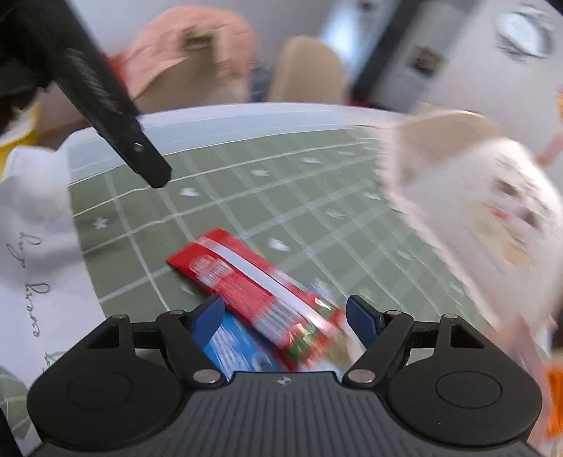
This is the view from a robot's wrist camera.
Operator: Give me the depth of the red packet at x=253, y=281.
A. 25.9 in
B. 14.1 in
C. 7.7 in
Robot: C
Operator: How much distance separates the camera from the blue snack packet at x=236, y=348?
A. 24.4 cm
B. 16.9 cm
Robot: B
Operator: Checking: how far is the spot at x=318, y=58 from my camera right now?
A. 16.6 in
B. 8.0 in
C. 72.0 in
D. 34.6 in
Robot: D
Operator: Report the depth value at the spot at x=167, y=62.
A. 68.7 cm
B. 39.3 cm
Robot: A
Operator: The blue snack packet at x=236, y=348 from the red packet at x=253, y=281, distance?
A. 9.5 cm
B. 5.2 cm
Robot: B
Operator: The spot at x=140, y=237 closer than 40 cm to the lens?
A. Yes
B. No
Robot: A
